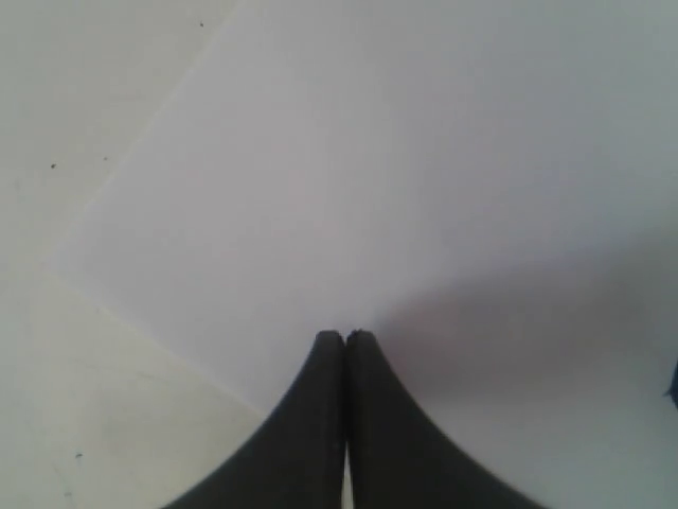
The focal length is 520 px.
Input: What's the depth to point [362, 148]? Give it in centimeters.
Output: 13.8 cm
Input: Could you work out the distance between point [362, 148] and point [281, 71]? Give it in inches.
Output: 1.2 in
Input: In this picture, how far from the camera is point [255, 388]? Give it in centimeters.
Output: 13.1 cm
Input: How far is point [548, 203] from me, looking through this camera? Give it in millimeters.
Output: 138 mm
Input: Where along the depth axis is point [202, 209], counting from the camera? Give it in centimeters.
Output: 13.5 cm
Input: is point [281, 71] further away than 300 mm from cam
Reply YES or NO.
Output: NO
